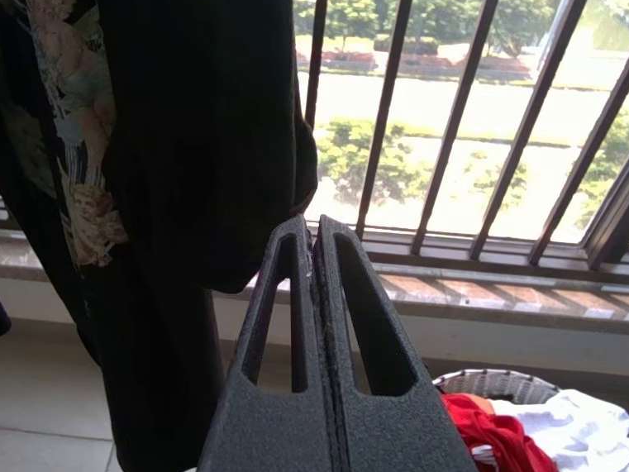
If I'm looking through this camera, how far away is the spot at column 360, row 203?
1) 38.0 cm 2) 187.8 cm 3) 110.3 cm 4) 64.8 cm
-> 3
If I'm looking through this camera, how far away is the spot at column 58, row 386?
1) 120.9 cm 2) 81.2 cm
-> 1
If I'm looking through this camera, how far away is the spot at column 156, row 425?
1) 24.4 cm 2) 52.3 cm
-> 2
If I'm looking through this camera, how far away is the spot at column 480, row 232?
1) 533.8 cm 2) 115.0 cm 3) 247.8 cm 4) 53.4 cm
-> 2
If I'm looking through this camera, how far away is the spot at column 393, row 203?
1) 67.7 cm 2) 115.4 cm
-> 2
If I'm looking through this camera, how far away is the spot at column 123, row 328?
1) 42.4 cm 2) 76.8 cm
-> 1
